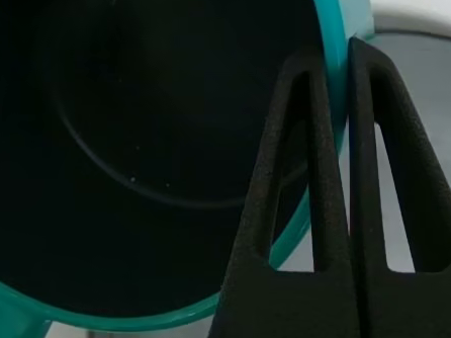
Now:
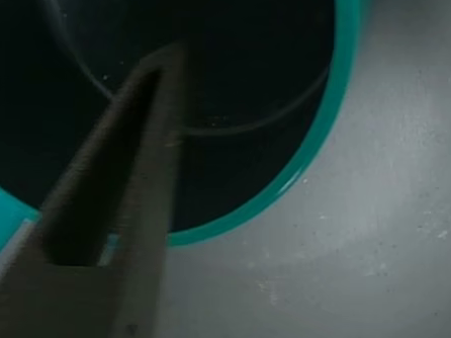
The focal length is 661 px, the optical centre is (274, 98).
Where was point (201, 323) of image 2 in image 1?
out of view
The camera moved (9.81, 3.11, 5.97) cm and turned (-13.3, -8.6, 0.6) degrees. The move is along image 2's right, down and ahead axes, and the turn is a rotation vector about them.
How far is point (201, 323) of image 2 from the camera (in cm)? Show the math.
In image 1: out of view, so can't triangulate
Estimated depth ~ 23.1 cm
